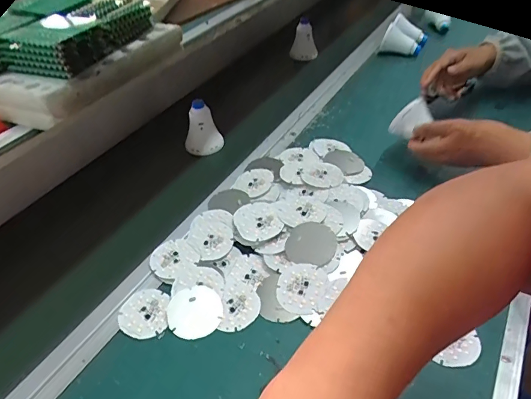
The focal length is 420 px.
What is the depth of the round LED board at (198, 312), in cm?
46.8
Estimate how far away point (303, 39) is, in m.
0.918
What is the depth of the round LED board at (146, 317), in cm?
47.4
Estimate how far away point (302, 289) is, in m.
0.474
